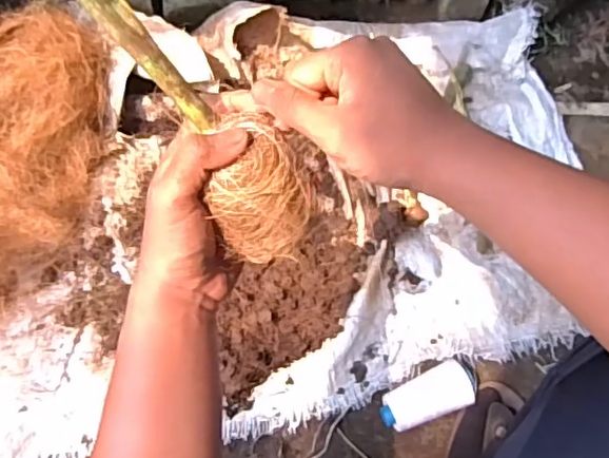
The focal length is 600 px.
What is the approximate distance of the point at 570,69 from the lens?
96.8 cm

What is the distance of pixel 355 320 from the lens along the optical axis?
2.563 feet

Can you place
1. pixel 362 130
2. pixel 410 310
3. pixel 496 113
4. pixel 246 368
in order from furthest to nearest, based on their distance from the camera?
pixel 496 113 → pixel 410 310 → pixel 246 368 → pixel 362 130

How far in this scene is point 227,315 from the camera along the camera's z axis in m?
0.771

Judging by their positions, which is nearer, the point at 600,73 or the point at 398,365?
the point at 398,365

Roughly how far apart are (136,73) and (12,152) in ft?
0.702

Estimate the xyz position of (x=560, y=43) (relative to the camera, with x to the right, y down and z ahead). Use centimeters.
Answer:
(41.7, -30.2, 98.3)

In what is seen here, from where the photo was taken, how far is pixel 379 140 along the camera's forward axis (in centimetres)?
34.0

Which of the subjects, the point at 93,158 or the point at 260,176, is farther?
the point at 93,158

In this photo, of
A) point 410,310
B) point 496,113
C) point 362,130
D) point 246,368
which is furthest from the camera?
point 496,113

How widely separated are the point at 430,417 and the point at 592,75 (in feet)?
2.020

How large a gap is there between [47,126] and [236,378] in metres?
0.399

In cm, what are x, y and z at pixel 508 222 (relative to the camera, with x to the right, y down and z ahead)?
(11.1, -0.4, 32.8)

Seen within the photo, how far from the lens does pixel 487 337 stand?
79.4 cm

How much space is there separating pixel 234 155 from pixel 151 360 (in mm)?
136

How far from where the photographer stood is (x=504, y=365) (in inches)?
30.41

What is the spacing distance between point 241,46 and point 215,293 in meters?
0.608

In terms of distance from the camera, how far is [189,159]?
34.2 cm

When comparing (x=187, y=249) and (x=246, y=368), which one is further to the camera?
(x=246, y=368)

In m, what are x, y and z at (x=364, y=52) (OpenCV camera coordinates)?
(0.034, -0.101, 0.346)

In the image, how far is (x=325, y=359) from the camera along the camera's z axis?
2.510 ft

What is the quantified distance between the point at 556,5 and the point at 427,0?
0.204 m

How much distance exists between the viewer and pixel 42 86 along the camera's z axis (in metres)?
0.758
